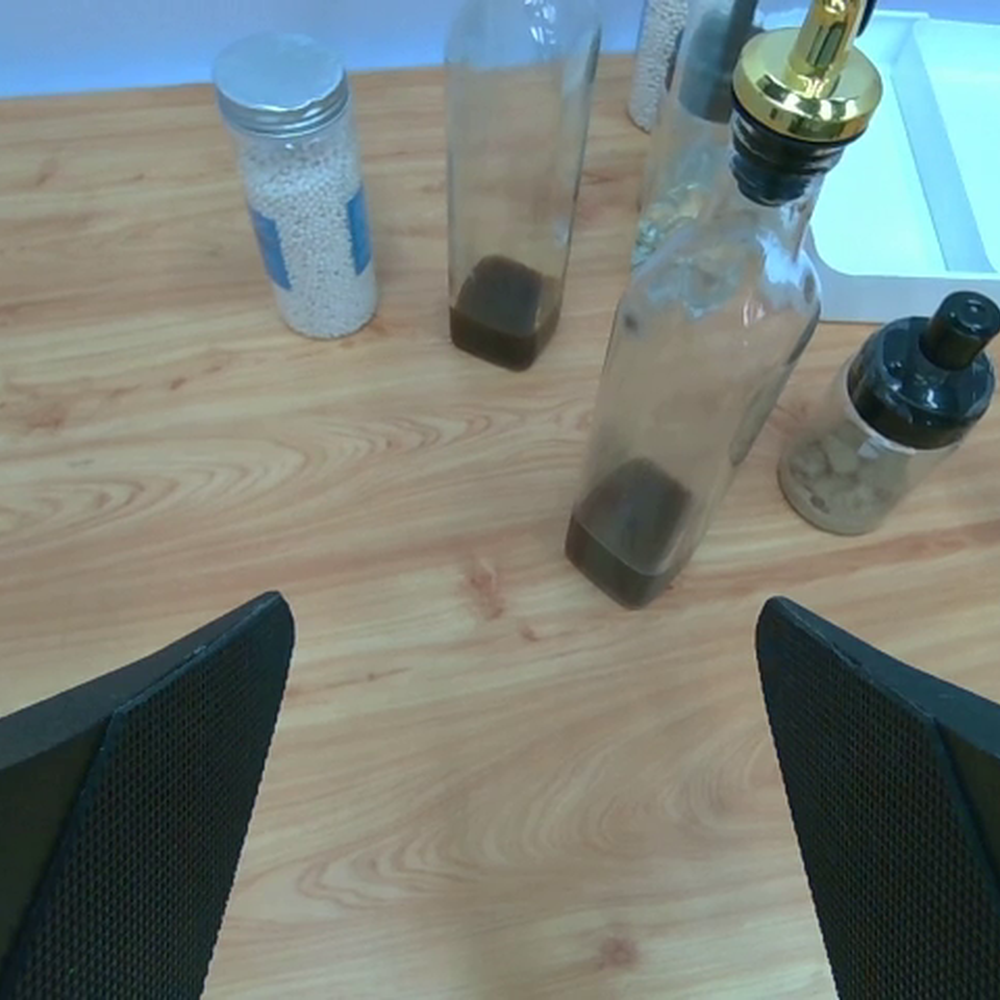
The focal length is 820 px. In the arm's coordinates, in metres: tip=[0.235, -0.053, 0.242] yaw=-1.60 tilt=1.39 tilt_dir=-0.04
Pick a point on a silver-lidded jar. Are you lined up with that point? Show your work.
Silver-lidded jar: at (280, 84)
Going straight down, the gripper lands at: (499, 825)
Offset right in the image ≈ -0.105 m
Offset up in the image ≈ 0.278 m
Image right, in the arm's axes = (cos(yaw), sin(yaw)) = (cos(-1.60), sin(-1.60)) = (-0.029, -1.000)
Image up, in the arm's axes = (-sin(yaw), cos(yaw)) = (1.000, -0.029)
Move = offset right × image right + offset up × image up = -0.105 × (-0.029, -1.000) + 0.278 × (1.000, -0.029) = (0.281, 0.097) m
Target = tip + move = (0.235, -0.053) + (0.281, 0.097) = (0.516, 0.044) m
Length of the move = √(0.281² + 0.097²) = 0.297 m
Lined up (within 0.02 m)? 0.297 ≥ 0.02, so no
